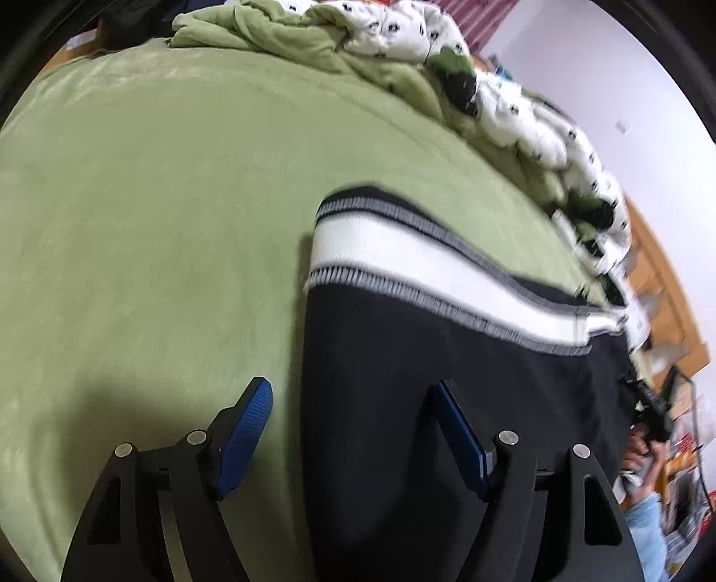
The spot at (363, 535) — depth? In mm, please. Its depth is about 76 millimetres.
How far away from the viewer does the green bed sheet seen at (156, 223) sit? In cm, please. It's 11.2 centimetres away.
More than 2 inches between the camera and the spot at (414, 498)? Yes.
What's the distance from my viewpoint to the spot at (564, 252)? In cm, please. I'd estimate 53.0 centimetres.
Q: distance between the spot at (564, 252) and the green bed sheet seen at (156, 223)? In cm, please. About 76.3 centimetres.
